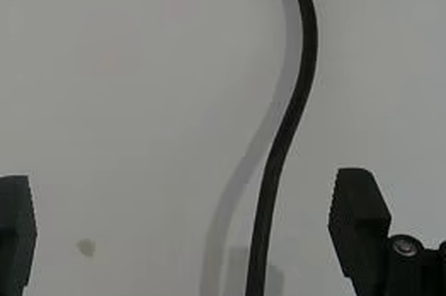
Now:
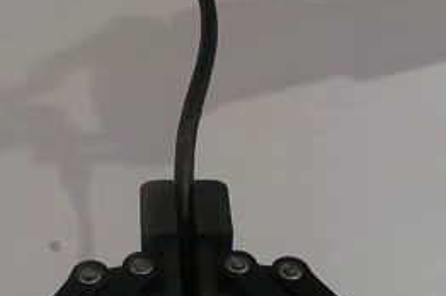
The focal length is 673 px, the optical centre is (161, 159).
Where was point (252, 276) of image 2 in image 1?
on the gripper
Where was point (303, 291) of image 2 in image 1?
on the gripper
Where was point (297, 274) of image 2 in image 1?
on the gripper
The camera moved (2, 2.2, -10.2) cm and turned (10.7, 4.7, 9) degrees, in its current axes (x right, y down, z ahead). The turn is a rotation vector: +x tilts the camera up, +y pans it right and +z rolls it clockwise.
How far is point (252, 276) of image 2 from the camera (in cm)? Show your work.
Same point in image 1: it moves with the camera, so can't triangulate
Estimated depth ~ 14.5 cm
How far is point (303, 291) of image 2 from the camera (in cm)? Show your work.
Same point in image 1: it moves with the camera, so can't triangulate
Estimated depth ~ 14.0 cm
